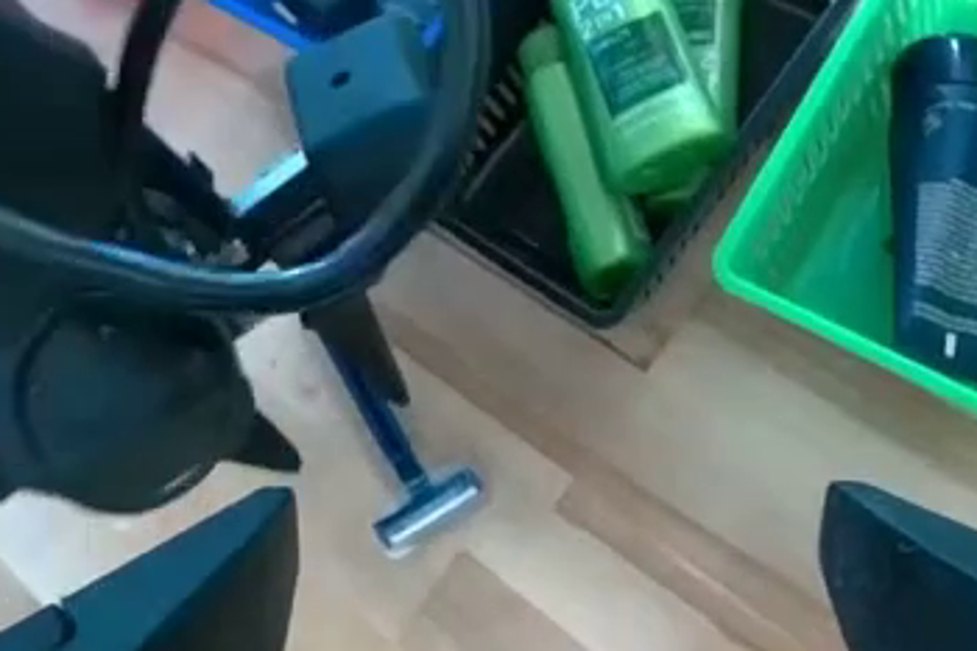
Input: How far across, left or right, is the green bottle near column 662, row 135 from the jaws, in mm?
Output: right: 39 mm
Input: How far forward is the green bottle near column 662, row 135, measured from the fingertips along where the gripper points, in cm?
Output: 18.4 cm
